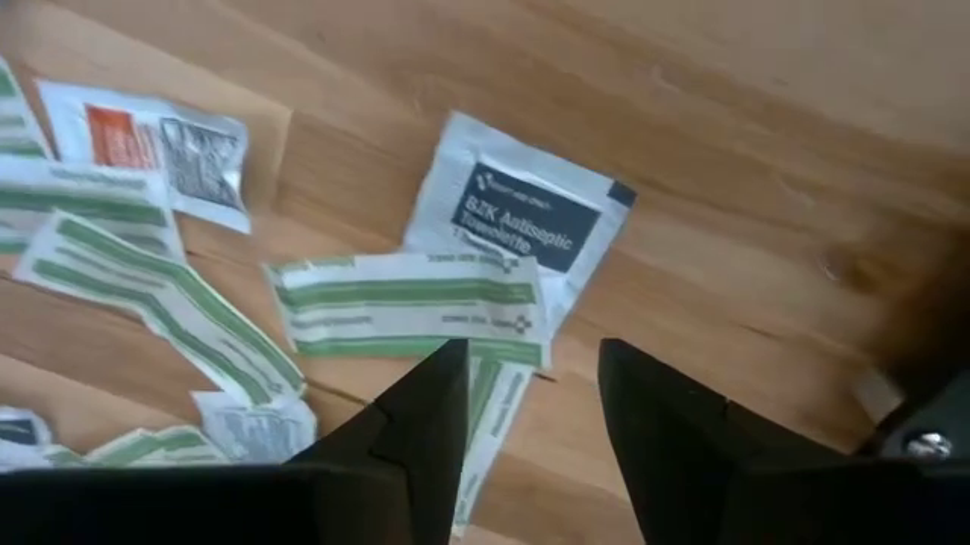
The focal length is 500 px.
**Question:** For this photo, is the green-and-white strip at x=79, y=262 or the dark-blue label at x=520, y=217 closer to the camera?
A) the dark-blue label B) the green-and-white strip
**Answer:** A

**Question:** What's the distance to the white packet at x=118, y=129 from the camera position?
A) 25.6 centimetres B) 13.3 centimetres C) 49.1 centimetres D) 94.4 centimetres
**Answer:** B

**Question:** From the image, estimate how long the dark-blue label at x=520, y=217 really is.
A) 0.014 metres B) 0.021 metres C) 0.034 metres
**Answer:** C

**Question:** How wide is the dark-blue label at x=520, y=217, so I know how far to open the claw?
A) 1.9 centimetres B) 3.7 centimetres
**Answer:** A

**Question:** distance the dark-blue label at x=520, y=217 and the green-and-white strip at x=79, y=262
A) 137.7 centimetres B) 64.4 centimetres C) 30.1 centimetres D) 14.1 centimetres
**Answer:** D

